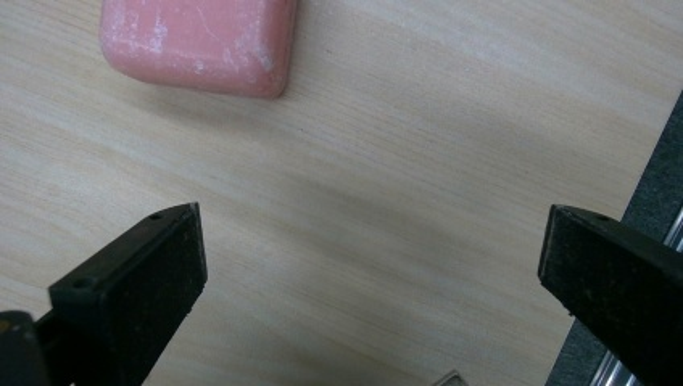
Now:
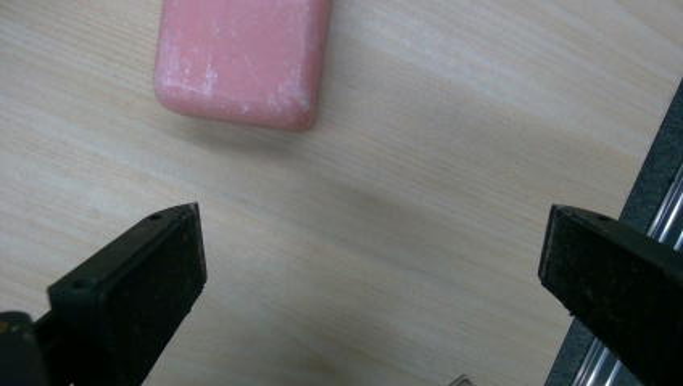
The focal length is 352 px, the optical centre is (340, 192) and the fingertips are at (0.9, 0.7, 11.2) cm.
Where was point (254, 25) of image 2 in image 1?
out of view
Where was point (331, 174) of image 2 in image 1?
[305, 147]
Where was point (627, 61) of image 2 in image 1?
[642, 17]
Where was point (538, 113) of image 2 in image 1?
[538, 78]
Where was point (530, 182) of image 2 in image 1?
[530, 157]
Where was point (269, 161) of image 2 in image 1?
[239, 133]
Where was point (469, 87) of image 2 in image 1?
[459, 49]
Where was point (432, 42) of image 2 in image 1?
[417, 1]
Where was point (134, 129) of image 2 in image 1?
[95, 100]
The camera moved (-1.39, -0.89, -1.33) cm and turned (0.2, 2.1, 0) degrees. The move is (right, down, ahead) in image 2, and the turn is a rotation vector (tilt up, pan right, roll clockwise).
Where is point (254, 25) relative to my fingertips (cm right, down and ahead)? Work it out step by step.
In image 1: out of view, so can't triangulate
Depth ~ 11.0 cm
Right of the camera = (x - centre x) * depth / focal length = (254 - 340) * 11.0 / 352 = -2.7 cm
Down from the camera = (y - centre y) * depth / focal length = (25 - 192) * 11.0 / 352 = -5.2 cm
Offset = (right, down, depth) - fingertips = (-2.7, -5.2, 11.0) - (0.9, 0.7, 11.2) = (-3.6, -5.9, -0.2) cm
Would closing now pinch that exact spot? no
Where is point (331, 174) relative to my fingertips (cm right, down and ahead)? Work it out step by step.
In image 1: (305, 147)
Lens distortion: small
Without the rotation = (305, 147) rotated by (-0.2, -2.1, 0) degrees = (292, 148)
Disparity in x = 292 - 331 = -39 px
Pixels from centre = 292 - 340 = -48 px
Depth = (focal length * move right - pixels from centre * move ahead) / disparity = (352 * (-1.39) - (-48) * (-1.33)) / (-39) = (-489.28 - 63.84) / (-39) = -553.12 / (-39) = 14.2 cm
Right of the camera = (x - centre x) * depth / focal length = (331 - 340) * 14.2 / 352 = -0.4 cm
Down from the camera = (y - centre y) * depth / focal length = (174 - 192) * 14.2 / 352 = -0.7 cm
Offset = (right, down, depth) - fingertips = (-0.4, -0.7, 14.2) - (0.9, 0.7, 11.2) = (-1.3, -1.4, 3.0) cm
Would closing now pinch that exact spot? no
